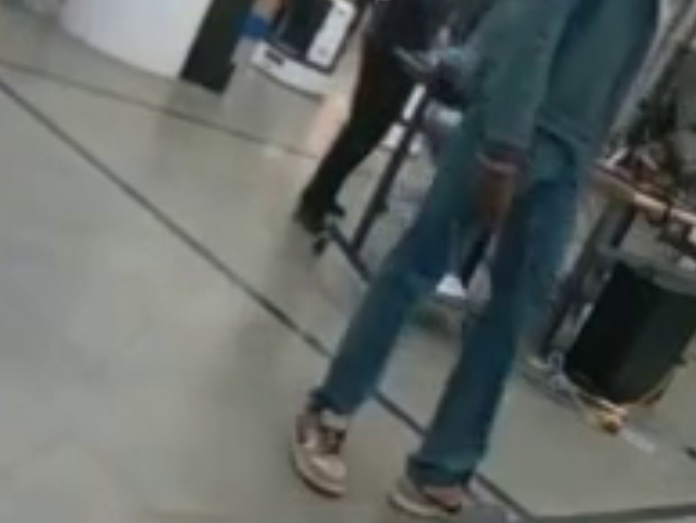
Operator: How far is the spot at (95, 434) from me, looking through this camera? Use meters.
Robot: 2.59 m
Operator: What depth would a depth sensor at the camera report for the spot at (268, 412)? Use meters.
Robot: 3.03 m
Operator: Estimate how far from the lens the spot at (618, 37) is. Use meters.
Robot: 2.44 m
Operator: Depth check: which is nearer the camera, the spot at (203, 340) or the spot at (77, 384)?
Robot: The spot at (77, 384)
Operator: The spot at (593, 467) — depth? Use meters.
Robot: 3.68 m
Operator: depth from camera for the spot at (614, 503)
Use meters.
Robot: 3.47 m
